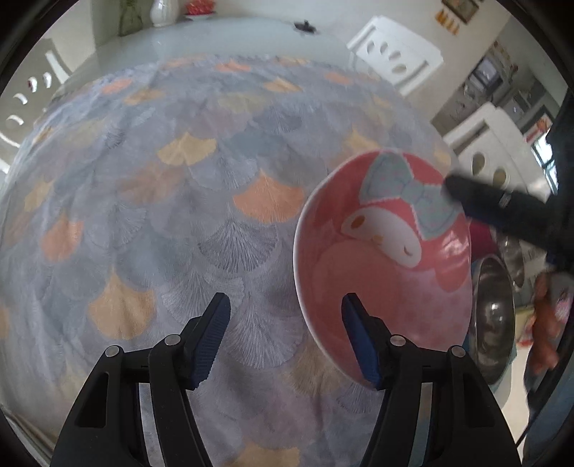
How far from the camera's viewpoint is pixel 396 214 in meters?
0.15

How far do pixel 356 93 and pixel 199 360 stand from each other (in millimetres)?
380

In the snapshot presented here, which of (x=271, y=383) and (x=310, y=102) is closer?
(x=271, y=383)

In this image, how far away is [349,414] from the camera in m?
0.12

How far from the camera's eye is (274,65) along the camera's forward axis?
267 millimetres

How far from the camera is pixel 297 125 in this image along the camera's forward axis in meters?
0.21

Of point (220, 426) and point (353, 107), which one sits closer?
point (220, 426)

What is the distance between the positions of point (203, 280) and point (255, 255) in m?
0.04

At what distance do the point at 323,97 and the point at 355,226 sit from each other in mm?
205

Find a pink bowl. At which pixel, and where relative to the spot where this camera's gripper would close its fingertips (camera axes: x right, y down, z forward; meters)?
(387,251), offset (0.082, -0.026, 0.031)

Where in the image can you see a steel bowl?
(493, 319)

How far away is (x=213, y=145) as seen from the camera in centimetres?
17.3

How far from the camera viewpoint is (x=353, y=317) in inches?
3.71

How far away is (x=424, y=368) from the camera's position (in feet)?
0.20

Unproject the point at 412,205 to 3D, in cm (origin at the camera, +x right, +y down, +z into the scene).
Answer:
(9.3, -2.6, 14.1)

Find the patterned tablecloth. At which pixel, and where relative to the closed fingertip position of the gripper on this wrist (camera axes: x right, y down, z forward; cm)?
(179, 201), offset (-7.6, -6.3, 1.5)

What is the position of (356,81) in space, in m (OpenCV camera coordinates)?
(0.132, -0.294, 0.313)

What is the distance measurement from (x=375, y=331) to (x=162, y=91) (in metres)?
0.31

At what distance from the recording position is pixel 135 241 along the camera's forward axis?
0.416 feet

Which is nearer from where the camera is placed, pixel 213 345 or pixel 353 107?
pixel 213 345
